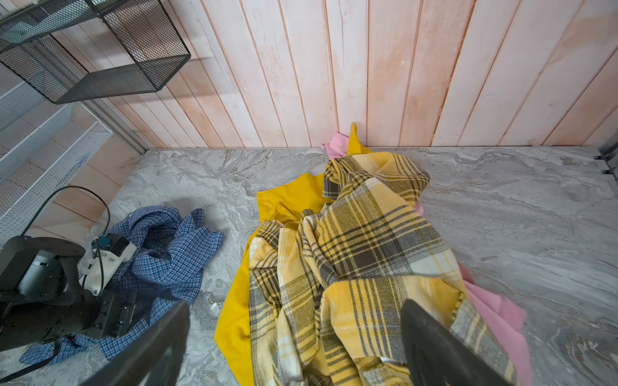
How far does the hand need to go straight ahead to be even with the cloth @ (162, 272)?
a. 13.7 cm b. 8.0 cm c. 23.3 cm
c. 23.3 cm
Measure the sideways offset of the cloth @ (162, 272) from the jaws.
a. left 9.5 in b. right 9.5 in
a. left 9.5 in
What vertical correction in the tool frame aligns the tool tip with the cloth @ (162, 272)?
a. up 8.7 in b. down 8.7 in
b. down 8.7 in
